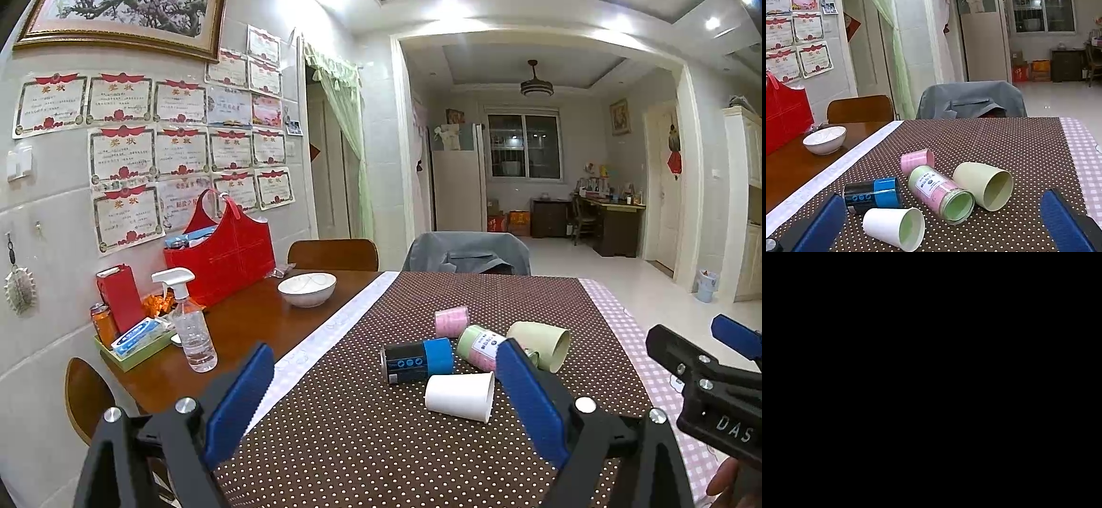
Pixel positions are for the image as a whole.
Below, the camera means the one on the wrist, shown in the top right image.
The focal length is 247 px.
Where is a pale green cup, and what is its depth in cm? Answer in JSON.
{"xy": [984, 184], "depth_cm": 39.8}
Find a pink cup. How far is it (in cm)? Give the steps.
Pixel: (917, 159)
Endpoints: (900, 167), (933, 156)
Apparent span = sqrt((933 - 900)^2 + (167 - 156)^2) = 35 px
Real span: about 8.2 cm
Distance = focal length * real span / apparent span = 247 * 8.2 / 35 = 57.9 cm
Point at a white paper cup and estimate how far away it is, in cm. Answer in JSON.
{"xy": [894, 227], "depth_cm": 33.4}
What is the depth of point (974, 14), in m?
3.58
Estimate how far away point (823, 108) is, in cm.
145.9
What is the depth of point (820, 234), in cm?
8.3
